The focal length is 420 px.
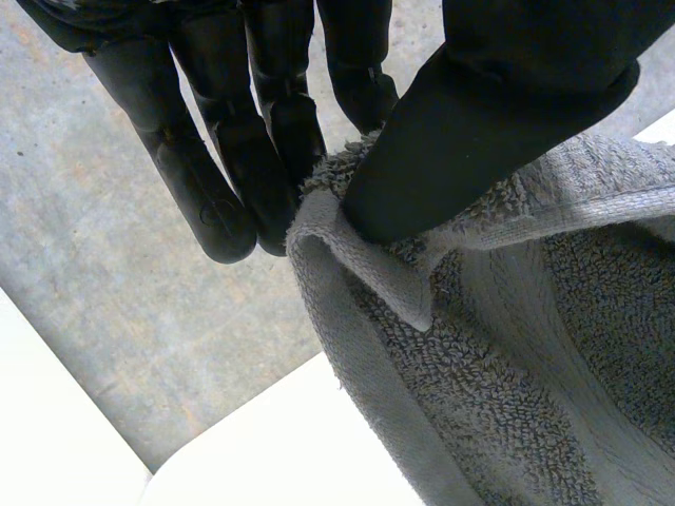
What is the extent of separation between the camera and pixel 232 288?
2.001ft

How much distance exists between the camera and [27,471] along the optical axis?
1.392 ft

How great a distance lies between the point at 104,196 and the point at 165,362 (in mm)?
251

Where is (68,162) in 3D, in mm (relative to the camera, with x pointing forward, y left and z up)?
(559, 369, 128)

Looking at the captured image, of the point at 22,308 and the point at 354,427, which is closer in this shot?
the point at 354,427

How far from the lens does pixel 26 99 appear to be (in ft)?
1.783

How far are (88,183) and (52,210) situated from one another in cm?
6.0

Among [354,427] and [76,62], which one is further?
[76,62]

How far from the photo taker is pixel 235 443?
0.532m

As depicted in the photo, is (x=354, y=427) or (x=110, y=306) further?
(x=110, y=306)

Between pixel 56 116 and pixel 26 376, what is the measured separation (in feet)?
1.113

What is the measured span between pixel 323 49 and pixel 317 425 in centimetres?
50.9

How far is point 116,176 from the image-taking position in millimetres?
570

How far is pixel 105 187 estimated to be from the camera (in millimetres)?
570

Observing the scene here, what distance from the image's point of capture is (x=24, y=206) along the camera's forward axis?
55.6 cm

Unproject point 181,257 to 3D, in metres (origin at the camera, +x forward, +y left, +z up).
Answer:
(0.595, 0.225, -0.002)

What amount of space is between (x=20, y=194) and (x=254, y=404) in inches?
17.05

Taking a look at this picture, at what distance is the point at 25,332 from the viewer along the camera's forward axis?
0.543 m

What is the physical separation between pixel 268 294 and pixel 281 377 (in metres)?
0.131

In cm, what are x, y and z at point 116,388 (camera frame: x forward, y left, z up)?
(59.8, 32.3, -19.2)

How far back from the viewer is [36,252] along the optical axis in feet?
1.850
